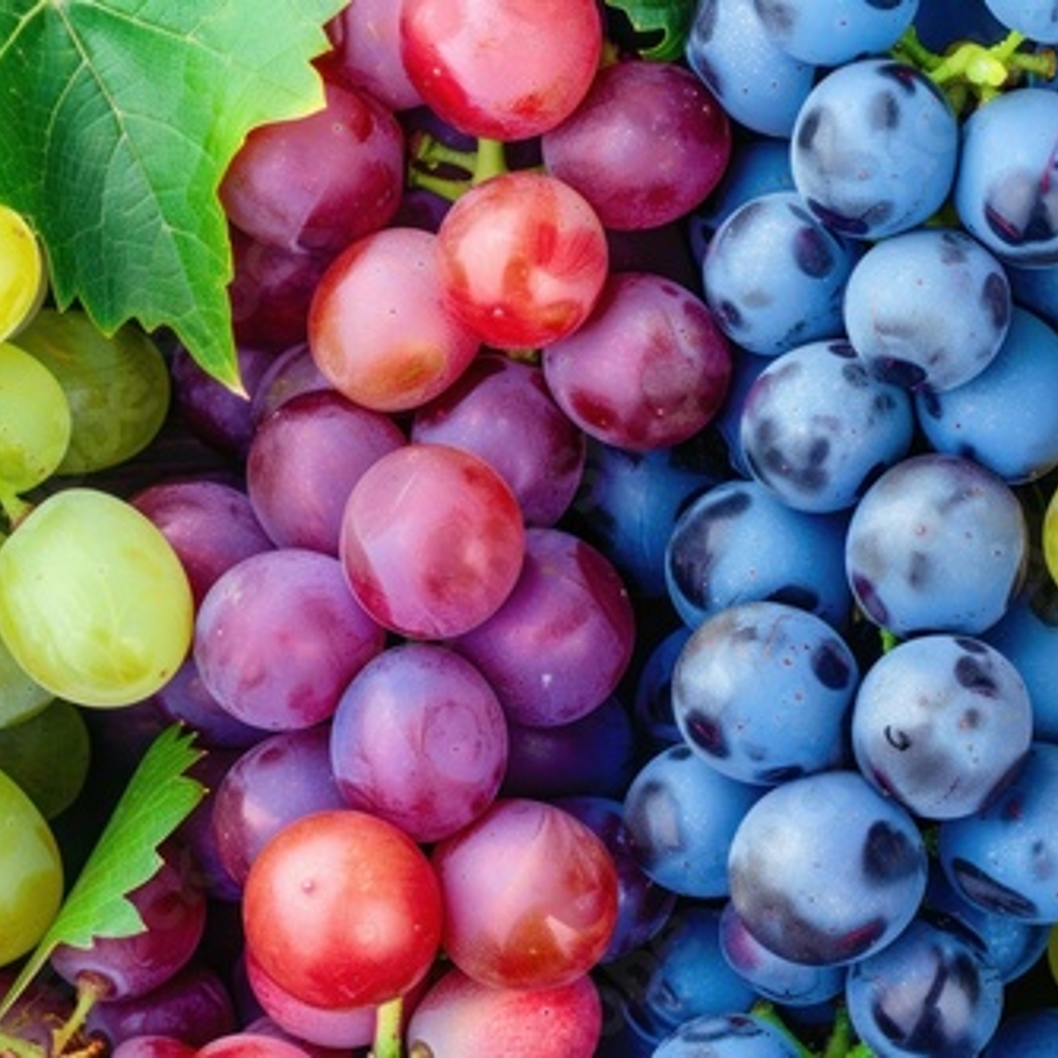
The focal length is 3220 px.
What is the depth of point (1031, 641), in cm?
33.3
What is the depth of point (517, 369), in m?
0.35
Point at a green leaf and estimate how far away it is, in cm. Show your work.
Position in the image: (121, 853)
Edge pixels: (1, 1015), (194, 736)
Size in the image = sqrt((194 - 1)^2 + (1015 - 736)^2) = 339 px
Actual size: about 3.6 cm
Distance from the camera = focal length * actual size / size in the image = 3220 * 3.6 / 339 = 34.2 cm
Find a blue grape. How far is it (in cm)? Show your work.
Position in the image: (828, 869)
Edge pixels: (730, 885), (926, 853)
Size in the image = sqrt((926 - 730)^2 + (885 - 853)^2) = 199 px
Actual size: about 1.9 cm
Distance from the camera = focal length * actual size / size in the image = 3220 * 1.9 / 199 = 30.7 cm
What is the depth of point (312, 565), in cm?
33.7
